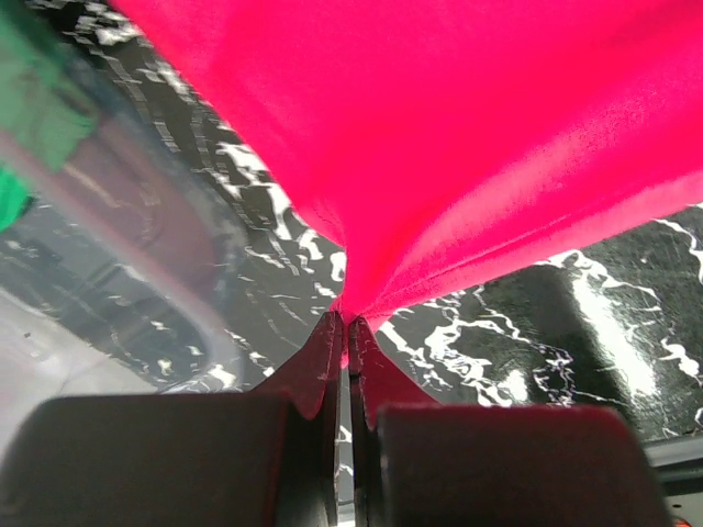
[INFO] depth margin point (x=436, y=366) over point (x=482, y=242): 0.08 m.
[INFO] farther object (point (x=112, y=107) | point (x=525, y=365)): Point (x=525, y=365).
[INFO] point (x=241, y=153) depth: 0.20 m.
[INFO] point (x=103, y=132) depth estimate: 0.21 m.
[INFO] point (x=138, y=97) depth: 0.19 m.
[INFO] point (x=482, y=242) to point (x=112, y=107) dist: 0.18 m.
